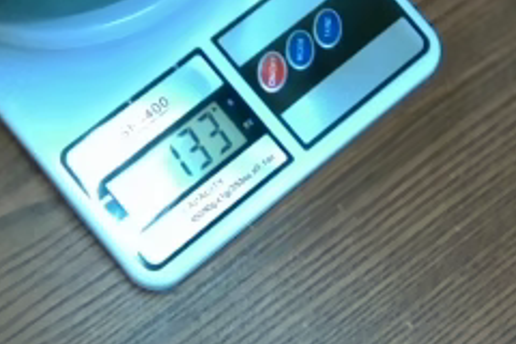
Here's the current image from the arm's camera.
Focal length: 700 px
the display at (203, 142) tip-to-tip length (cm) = 5
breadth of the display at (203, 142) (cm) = 2
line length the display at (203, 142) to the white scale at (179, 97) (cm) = 2
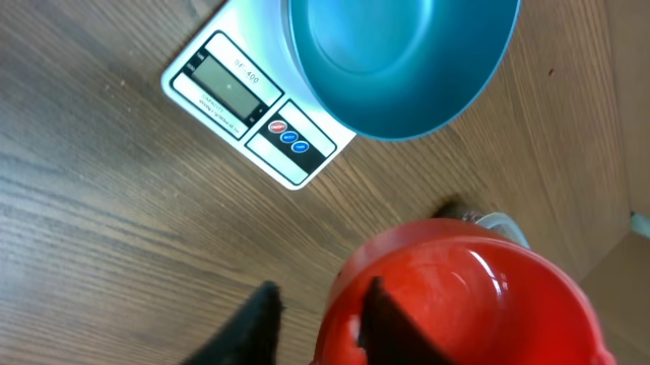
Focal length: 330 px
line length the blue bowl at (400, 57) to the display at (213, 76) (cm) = 15
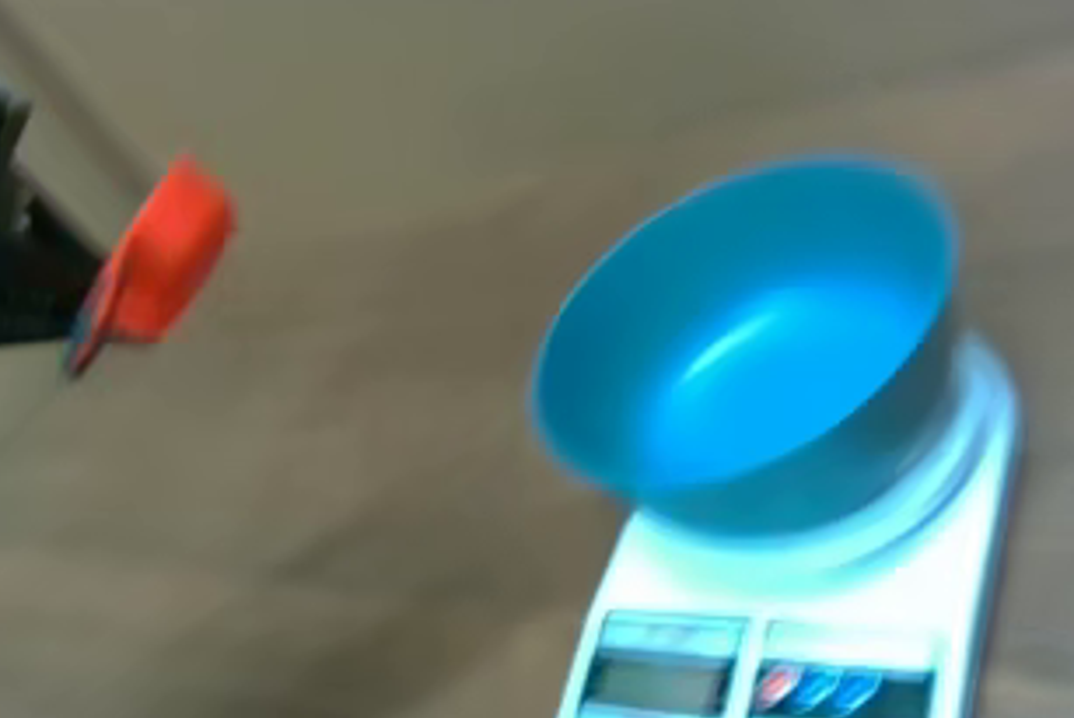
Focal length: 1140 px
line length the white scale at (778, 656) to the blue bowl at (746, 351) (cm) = 15
